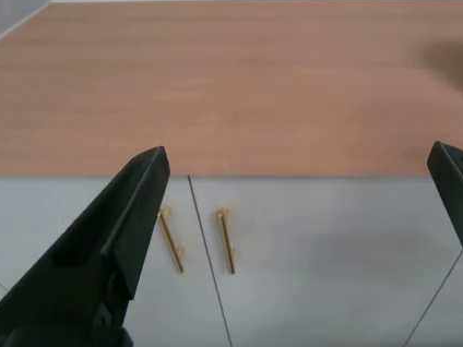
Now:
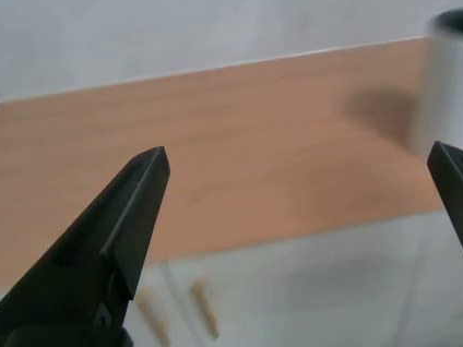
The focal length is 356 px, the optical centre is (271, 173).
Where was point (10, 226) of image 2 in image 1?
[39, 114]
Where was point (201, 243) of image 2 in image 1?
[233, 163]
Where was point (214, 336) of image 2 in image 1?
[231, 271]
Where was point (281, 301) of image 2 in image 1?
[307, 251]
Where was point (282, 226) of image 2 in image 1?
[327, 161]
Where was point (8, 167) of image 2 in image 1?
[48, 61]
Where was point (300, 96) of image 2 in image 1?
[367, 38]
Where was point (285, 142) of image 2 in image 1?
[344, 79]
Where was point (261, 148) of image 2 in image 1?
[315, 81]
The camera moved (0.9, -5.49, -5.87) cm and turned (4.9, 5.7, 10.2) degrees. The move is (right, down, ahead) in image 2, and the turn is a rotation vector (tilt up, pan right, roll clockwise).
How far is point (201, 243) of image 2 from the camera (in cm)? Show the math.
Same point in image 1: (233, 163)
Lens distortion: small
With the camera's turn undone = (233, 163) rotated by (-4.9, -5.7, -10.2) degrees = (198, 204)
Disparity in y = 204 − 243 = -39 px
Pixels from centre = 204 − 173 = 31 px
Depth = (focal length × move down − pixels from centre × move ahead) / disparity = (356 × (-5.49) − 31 × (-5.87)) / (-39) = (-1954.44 − (-181.97)) / (-39) = -1772.47 / (-39) = 45.4 cm
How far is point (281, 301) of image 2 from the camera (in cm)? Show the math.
Same point in image 1: (307, 251)
Lens distortion: small
With the camera's turn undone = (307, 251) rotated by (-4.9, -5.7, -10.2) degrees = (288, 278)
Disparity in y = 278 − 301 = -23 px
Pixels from centre = 278 − 173 = 105 px
Depth = (focal length × move down − pixels from centre × move ahead) / disparity = (356 × (-5.49) − 105 × (-5.87)) / (-23) = (-1954.44 − (-616.35)) / (-23) = -1338.09 / (-23) = 58.2 cm
